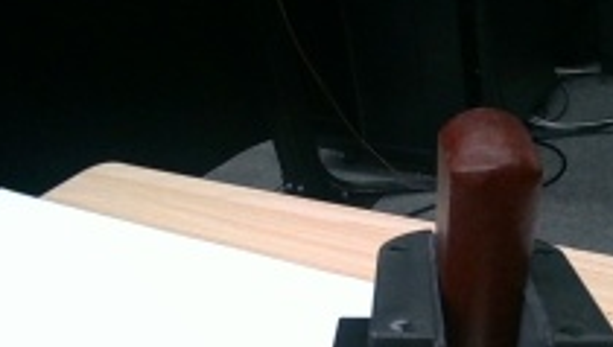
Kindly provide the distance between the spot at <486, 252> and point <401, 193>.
about 1613 mm
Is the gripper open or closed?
It can't be told from this photo, because too little of the gripper is in view.
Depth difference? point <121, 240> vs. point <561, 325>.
about 422 mm
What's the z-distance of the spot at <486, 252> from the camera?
about 76 mm
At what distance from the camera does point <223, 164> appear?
about 1716 mm
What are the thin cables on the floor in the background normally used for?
Carrying power or data
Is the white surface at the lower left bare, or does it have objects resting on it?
The visible part of the white surface is bare.
